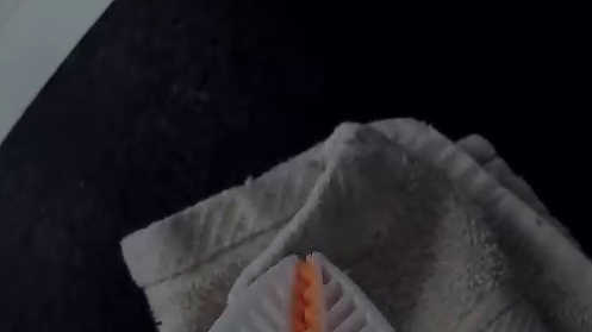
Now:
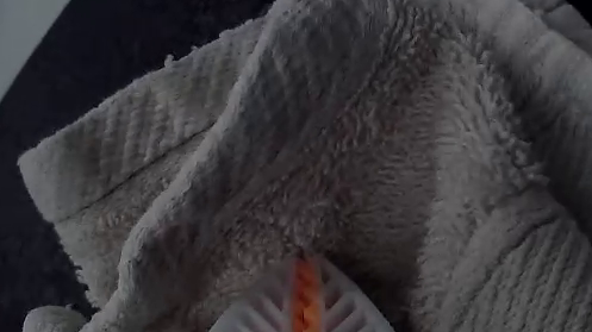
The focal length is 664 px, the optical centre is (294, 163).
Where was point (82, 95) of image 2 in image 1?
[84, 179]
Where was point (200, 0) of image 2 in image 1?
[195, 108]
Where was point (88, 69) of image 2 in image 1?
[85, 155]
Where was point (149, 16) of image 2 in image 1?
[144, 113]
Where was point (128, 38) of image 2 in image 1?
[124, 132]
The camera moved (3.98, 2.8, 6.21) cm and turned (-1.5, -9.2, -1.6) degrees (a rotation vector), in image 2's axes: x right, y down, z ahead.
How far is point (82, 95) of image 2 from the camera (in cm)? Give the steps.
Match in image 1: (84, 179)
Lens distortion: too large to triangulate
Depth ≈ 28.4 cm
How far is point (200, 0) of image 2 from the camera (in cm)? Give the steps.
Match in image 1: (195, 108)
Lens distortion: too large to triangulate
Depth ≈ 24.2 cm
